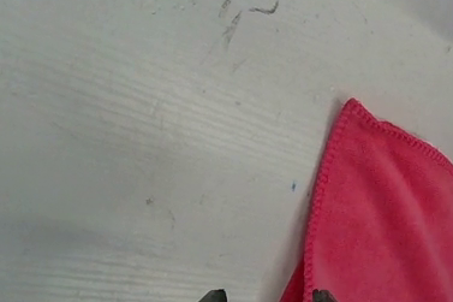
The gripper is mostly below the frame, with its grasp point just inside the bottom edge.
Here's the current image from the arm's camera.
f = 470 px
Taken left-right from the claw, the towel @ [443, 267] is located 11 cm right.
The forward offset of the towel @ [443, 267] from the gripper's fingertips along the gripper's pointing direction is 10 cm.
